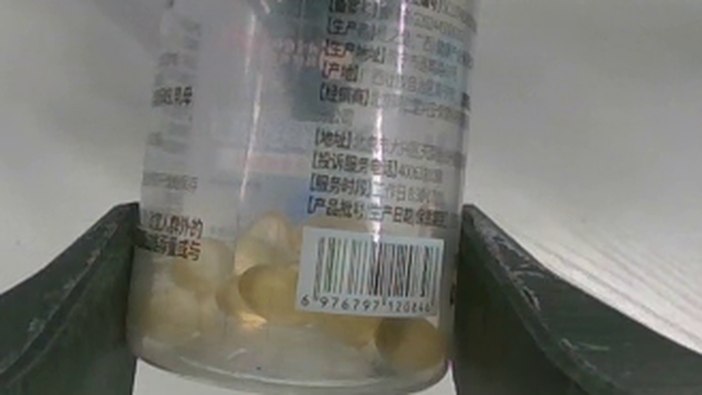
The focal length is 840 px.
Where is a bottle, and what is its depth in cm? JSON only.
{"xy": [310, 97], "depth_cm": 11.7}
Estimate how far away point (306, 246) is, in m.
0.113
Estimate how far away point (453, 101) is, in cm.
12.7
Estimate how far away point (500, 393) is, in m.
0.102
